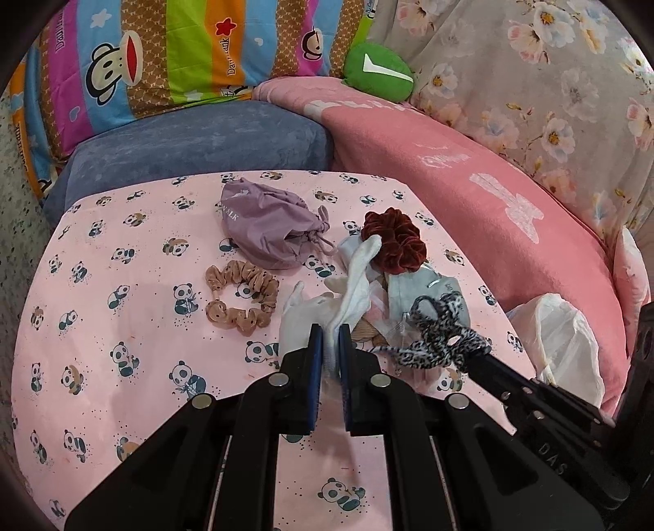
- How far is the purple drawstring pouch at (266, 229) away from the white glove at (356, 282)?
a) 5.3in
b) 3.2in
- a
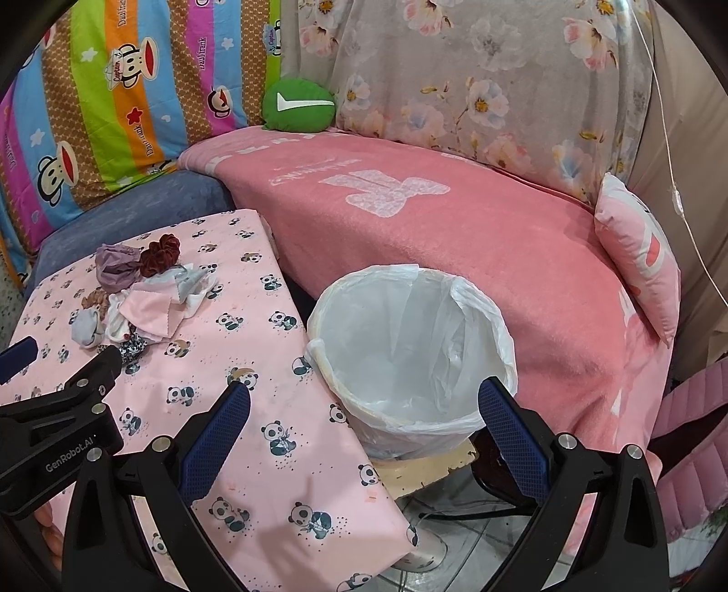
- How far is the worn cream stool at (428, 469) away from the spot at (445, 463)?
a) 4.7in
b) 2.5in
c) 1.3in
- c
